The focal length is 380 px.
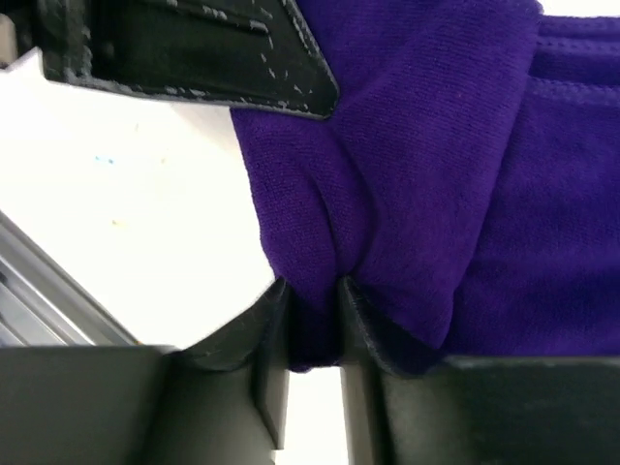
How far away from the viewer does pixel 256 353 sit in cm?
7.6

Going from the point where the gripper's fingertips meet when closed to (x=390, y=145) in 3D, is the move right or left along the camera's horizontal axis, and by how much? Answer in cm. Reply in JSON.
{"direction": "right", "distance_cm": 2.7}

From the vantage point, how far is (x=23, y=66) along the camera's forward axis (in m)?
0.224

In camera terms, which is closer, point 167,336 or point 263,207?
point 263,207

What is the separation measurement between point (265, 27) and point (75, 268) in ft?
0.685

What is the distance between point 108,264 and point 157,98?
6.45 inches

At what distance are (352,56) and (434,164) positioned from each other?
0.048 m

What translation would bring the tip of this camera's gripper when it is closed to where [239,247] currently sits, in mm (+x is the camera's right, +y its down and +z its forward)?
(-40, -13, 52)

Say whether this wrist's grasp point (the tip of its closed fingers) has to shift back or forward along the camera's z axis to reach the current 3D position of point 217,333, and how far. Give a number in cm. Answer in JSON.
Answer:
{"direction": "back", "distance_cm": 6.0}

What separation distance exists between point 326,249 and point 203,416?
8.5cm

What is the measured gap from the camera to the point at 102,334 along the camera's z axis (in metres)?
0.247

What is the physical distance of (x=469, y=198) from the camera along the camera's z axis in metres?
0.134

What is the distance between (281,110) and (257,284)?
101mm

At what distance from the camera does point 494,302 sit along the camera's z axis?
14.3cm

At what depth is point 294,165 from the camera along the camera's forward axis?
0.431 feet

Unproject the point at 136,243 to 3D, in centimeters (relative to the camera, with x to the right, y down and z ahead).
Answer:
(-10.7, 0.3, 22.4)

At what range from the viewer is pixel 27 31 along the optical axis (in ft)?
0.271

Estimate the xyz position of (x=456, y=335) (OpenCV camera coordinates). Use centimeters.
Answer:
(5.4, 3.8, 14.7)

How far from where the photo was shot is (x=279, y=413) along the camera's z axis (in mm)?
112

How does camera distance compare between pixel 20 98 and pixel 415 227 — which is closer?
pixel 415 227

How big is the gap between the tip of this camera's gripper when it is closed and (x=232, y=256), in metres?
0.071

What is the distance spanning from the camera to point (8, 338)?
0.277 m

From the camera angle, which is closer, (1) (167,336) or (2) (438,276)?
(2) (438,276)

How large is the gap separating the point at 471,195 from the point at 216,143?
126 millimetres

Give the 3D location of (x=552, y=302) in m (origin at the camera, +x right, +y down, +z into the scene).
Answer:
(0.087, 0.024, 0.139)
